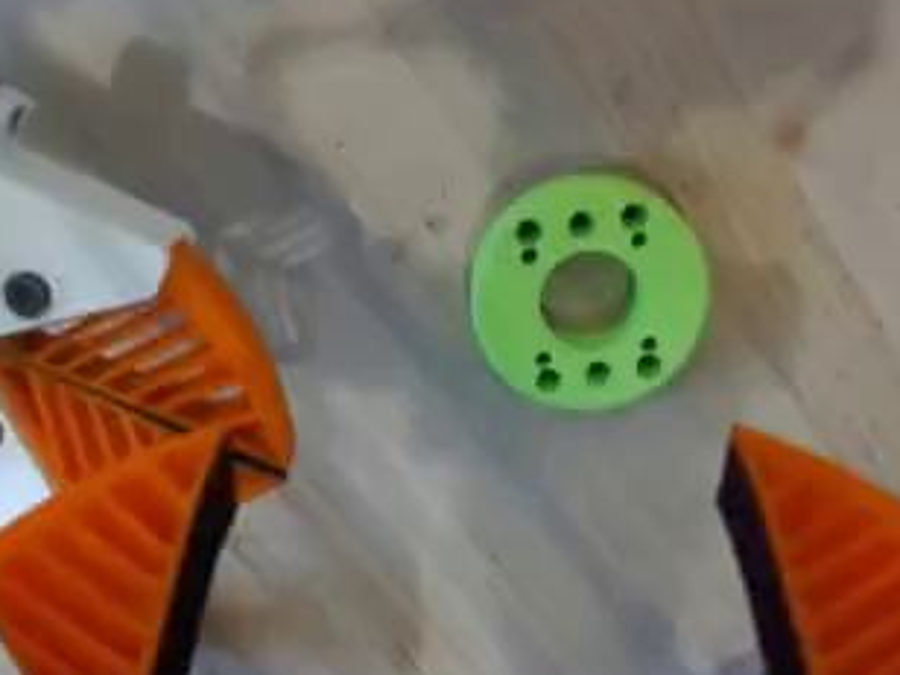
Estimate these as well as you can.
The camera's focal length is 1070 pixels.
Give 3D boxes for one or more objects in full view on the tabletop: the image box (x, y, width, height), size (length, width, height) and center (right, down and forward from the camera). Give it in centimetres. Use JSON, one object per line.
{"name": "green plastic ring", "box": [470, 172, 237, 240], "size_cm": [8.8, 8.6, 2.1], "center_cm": [5.2, -1.9, 41.5]}

